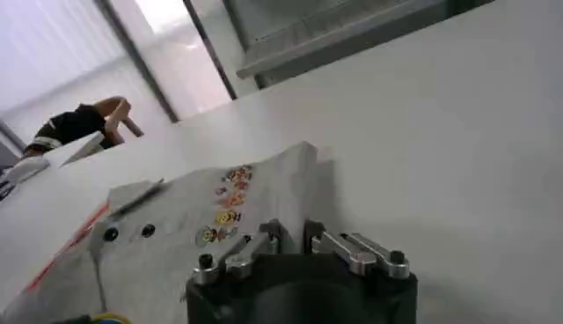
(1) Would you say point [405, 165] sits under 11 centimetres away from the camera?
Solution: no
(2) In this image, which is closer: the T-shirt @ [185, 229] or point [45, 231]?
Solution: T-shirt @ [185, 229]
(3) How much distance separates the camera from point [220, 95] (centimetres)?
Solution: 179.8
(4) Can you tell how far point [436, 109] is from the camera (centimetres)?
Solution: 30.3
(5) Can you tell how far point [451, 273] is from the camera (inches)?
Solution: 6.5
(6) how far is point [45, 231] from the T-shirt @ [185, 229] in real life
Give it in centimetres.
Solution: 32.3
